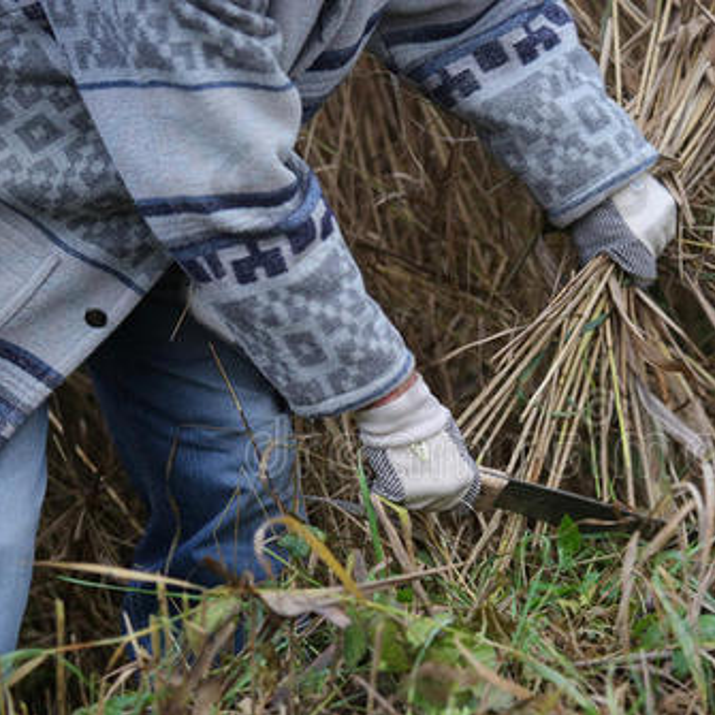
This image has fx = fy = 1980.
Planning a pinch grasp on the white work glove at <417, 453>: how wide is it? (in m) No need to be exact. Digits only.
0.1

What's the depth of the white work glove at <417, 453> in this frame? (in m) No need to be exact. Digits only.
2.0

